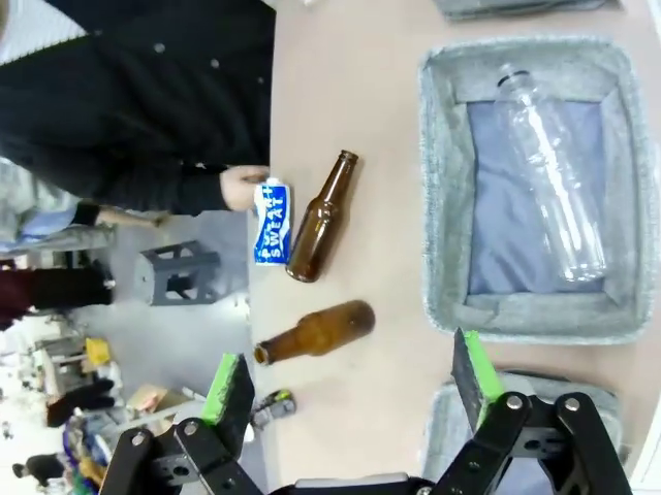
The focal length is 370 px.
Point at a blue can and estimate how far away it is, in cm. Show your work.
Position in the image: (271, 223)
Endpoints: (272, 265), (275, 179)
Size in the image = sqrt((275 - 272)^2 + (265 - 179)^2) = 86 px
Real size ≈ 13.2 cm
Distance = focal length * real size / size in the image = 370 * 13.2 / 86 = 56.8 cm
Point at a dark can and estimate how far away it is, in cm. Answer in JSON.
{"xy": [274, 409], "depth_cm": 58.1}
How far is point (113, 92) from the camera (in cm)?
45.3
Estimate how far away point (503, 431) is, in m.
0.083
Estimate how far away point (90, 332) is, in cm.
381.6
